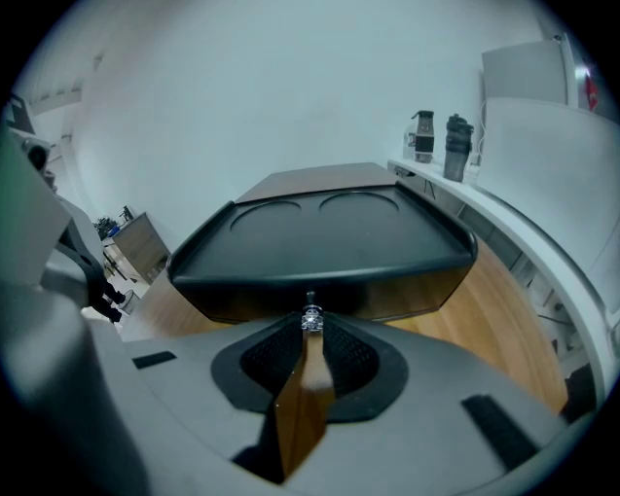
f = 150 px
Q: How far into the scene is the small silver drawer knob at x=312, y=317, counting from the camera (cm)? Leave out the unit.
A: 10.7
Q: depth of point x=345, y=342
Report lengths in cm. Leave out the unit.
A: 8.2
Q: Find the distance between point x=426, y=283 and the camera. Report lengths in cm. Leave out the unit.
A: 8.7
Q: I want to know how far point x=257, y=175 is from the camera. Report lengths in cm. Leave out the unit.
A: 80.8
